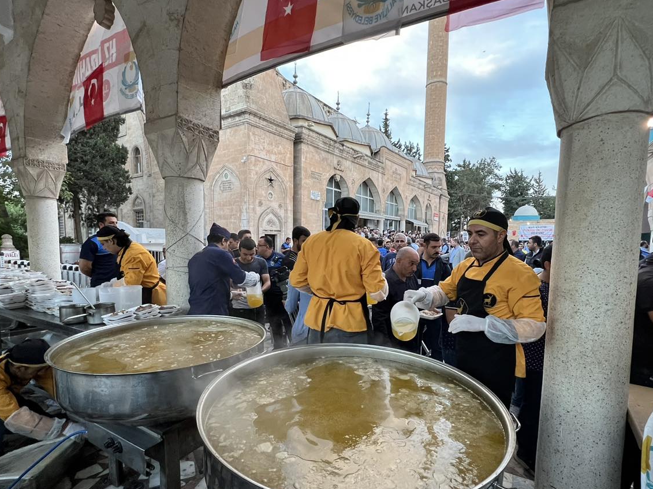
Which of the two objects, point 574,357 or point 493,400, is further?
point 574,357

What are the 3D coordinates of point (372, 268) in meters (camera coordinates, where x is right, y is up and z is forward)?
(0.42, -0.23, 3.23)

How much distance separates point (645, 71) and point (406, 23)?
2.69 meters

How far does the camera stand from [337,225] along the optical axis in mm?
3476

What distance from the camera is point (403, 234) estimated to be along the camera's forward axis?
1095 centimetres

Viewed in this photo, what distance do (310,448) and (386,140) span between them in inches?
1603

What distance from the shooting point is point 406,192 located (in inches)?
1384

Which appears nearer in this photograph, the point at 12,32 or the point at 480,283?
the point at 480,283

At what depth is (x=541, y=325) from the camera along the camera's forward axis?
2.28 meters

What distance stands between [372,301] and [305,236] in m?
2.66

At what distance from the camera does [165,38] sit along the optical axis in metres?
4.37

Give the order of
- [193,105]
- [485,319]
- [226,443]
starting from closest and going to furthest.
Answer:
[226,443] < [485,319] < [193,105]

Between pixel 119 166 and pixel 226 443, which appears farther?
pixel 119 166

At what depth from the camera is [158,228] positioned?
19.8m

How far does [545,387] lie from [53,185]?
8.27 metres

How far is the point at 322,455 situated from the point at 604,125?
7.39 ft

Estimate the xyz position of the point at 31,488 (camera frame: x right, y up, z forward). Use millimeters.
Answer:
(-2043, -1694, 2376)

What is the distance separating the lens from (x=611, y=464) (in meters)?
1.96

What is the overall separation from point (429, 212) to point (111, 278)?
126 feet

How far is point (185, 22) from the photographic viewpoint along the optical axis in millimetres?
4236

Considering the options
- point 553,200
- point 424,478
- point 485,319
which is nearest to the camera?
point 424,478

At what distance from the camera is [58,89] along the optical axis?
6.39m

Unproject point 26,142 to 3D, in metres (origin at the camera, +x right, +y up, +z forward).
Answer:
(-5.19, 1.74, 6.41)
